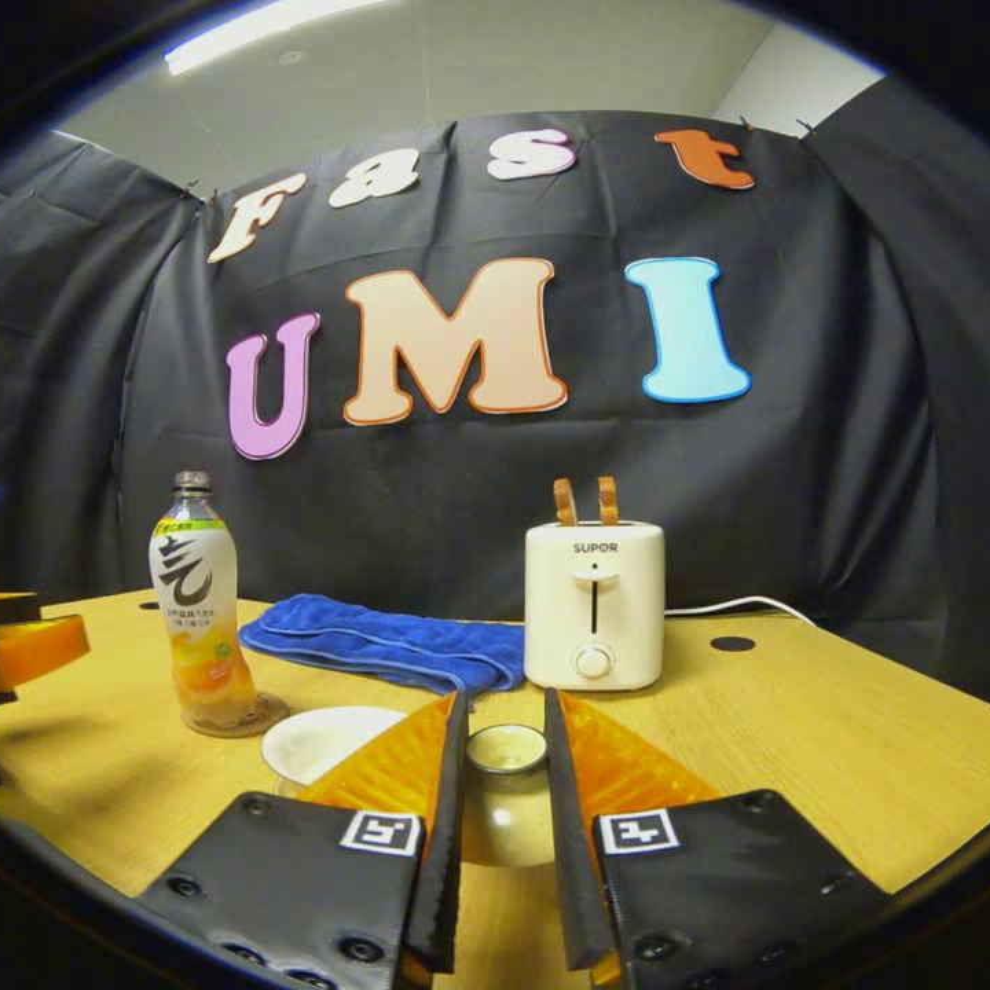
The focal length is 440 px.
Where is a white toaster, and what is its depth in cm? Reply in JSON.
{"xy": [593, 565], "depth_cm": 37.6}
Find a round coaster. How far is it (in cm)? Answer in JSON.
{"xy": [268, 712], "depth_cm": 30.0}
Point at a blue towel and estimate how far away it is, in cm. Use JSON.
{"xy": [433, 655], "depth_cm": 42.7}
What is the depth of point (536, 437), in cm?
71.4
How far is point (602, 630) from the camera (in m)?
0.37
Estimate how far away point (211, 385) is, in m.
0.87
